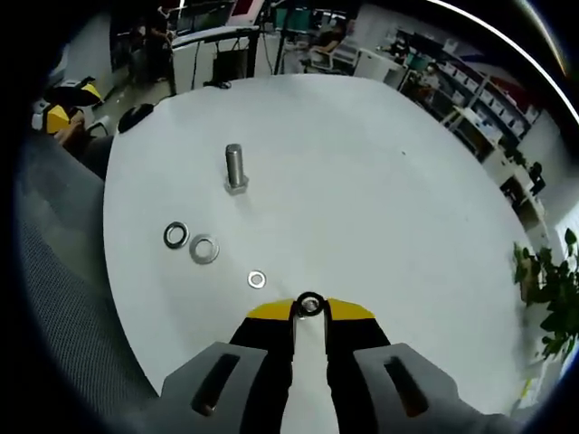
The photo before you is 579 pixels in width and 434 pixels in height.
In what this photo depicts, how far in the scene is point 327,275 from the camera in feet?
0.678

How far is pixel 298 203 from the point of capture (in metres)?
0.250

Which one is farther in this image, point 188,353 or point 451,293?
point 451,293

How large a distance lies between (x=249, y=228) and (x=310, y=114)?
1.013 feet

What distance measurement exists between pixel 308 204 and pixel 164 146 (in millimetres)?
284

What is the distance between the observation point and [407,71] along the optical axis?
2.440 m

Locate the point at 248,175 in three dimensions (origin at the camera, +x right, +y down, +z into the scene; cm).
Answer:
(-7.6, -5.7, 26.0)

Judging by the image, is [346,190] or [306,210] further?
[346,190]

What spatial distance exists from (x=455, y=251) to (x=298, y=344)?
310mm

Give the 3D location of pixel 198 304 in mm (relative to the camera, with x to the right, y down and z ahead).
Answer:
(-107, 91, 161)

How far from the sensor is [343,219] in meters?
0.251

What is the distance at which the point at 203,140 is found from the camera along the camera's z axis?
28.6cm

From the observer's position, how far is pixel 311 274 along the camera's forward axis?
20.4 cm

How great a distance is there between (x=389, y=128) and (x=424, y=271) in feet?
1.264

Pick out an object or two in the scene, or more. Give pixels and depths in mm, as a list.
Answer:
- stud (234,168): 210 mm
- white table (380,180): 312 mm

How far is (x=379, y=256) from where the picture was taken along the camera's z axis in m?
0.232

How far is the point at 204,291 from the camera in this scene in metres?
0.170

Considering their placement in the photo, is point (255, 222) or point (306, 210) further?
point (306, 210)
